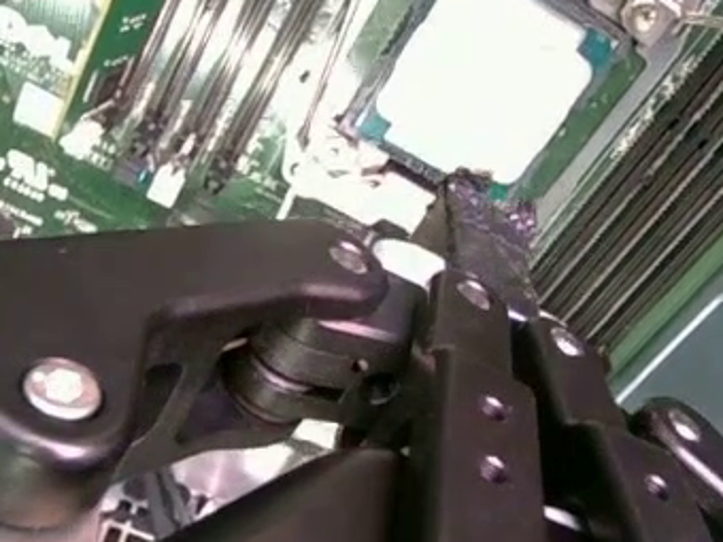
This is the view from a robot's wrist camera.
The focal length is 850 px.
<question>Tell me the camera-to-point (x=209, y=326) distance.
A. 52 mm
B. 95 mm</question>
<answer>B</answer>
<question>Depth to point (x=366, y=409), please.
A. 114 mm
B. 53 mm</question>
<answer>A</answer>
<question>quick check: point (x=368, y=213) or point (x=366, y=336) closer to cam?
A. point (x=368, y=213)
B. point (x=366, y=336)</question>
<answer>B</answer>
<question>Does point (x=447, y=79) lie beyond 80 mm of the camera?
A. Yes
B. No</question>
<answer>A</answer>
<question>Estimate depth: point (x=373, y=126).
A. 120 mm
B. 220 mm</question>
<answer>B</answer>
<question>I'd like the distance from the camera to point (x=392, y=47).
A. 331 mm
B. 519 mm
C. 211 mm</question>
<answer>C</answer>
